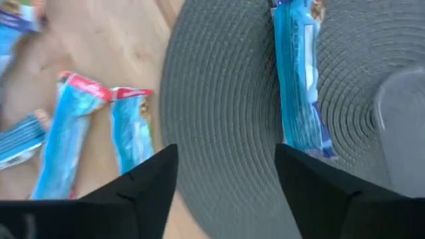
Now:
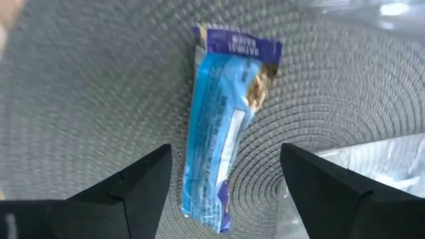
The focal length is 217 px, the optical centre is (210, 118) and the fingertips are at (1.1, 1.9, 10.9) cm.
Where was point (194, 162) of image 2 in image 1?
[286, 81]
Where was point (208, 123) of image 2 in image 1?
[289, 42]
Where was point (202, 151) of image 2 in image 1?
[290, 67]
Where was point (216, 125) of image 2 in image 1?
[295, 42]
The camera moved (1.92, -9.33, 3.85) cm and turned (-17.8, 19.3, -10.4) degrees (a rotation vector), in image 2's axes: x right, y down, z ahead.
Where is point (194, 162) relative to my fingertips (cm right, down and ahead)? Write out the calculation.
Match in image 1: (286, 81)
Lens distortion: small
With the camera's turn undone = (286, 81) rotated by (17.8, -19.3, 10.4) degrees = (225, 19)
Parallax in y = 19 - 162 = -143 px
Pixels from centre = 19 - 118 = -99 px
Depth = (focal length · move down - pixels from centre · move ahead) / parallax = (217 · (-9.33) - (-99) · 3.85) / (-143) = (-2024.61 - (-381.15)) / (-143) = -1643.46 / (-143) = 11.5 cm
Right of the camera = (x - centre x) · depth / focal length = (194 - 210) · 11.5 / 217 = -0.8 cm
Down from the camera = (y - centre y) · depth / focal length = (162 - 118) · 11.5 / 217 = 2.3 cm
From the fingertips = (right, down, depth) - fingertips = (-0.8, 2.3, 11.5) - (1.1, 1.9, 10.9) = (-1.9, 0.4, 0.6) cm
If I closed now, would that point be between the fingertips? yes
